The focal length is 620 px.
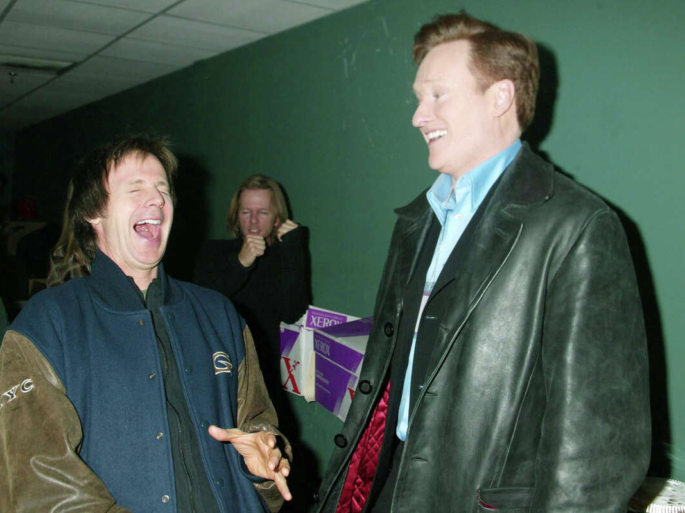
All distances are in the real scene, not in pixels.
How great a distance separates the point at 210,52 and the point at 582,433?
3773 mm

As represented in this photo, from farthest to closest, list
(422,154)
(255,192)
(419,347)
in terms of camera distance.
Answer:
(255,192) → (422,154) → (419,347)

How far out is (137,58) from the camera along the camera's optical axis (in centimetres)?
449

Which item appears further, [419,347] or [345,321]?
[345,321]

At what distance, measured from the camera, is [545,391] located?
1.23 meters

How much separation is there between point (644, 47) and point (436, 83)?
2.53 feet

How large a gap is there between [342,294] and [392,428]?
5.70ft

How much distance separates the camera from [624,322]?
1.16 metres

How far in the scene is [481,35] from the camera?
4.62 ft

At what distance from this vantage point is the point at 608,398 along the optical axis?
113cm

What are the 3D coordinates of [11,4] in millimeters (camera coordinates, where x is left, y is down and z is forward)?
(1777, -1354, 3297)

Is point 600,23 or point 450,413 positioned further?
point 600,23

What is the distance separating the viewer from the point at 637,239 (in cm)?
183

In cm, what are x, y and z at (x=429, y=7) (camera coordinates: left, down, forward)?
(-36, -104, 259)

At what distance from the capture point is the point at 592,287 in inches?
45.4

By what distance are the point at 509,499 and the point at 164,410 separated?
71cm

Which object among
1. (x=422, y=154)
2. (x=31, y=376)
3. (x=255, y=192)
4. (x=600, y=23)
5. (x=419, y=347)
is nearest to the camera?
(x=31, y=376)

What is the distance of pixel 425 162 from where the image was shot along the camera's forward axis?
2.67 metres

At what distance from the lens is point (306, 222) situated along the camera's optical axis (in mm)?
3457

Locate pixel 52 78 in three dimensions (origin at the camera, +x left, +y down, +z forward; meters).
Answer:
(2.56, -1.57, 5.43)

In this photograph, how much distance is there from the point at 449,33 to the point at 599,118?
0.74m

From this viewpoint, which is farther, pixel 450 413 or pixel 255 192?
pixel 255 192

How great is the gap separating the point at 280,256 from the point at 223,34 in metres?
1.54
